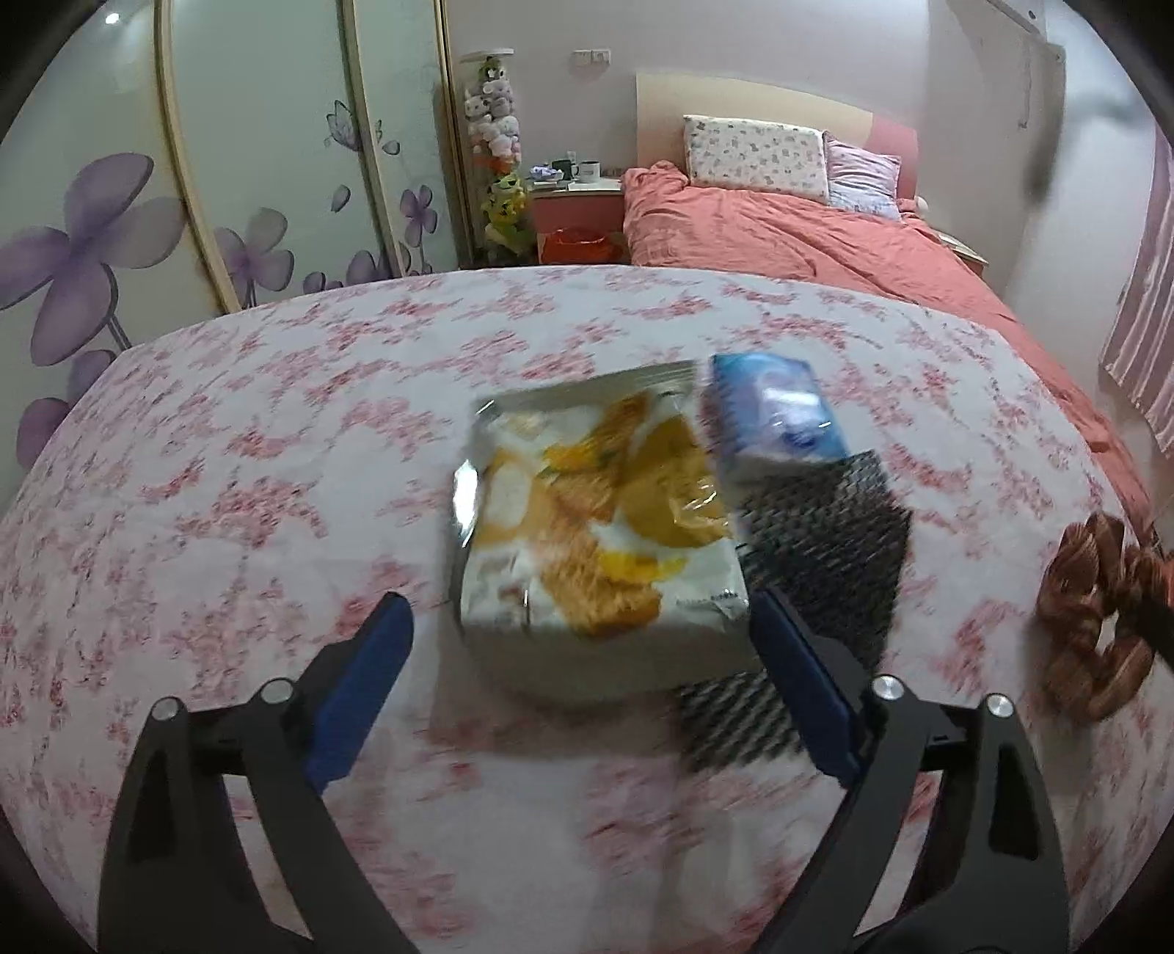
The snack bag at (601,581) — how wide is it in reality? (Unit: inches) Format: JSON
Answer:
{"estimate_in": 2.9}
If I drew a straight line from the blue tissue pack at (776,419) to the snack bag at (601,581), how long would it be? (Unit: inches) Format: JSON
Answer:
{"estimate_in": 4.5}
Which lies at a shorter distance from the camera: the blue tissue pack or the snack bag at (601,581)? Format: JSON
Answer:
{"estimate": "snack bag"}
